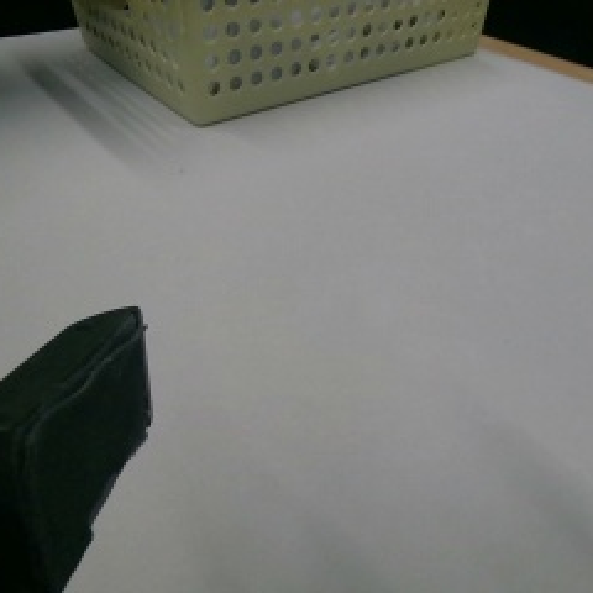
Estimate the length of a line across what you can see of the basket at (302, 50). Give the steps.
Real span ≈ 25.3 cm
Edge pixels: (107, 63), (438, 63)
Apparent span = 438 − 107 = 331 px
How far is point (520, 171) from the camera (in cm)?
30.2
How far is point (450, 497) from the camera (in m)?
0.15
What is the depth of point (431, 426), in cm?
17.2
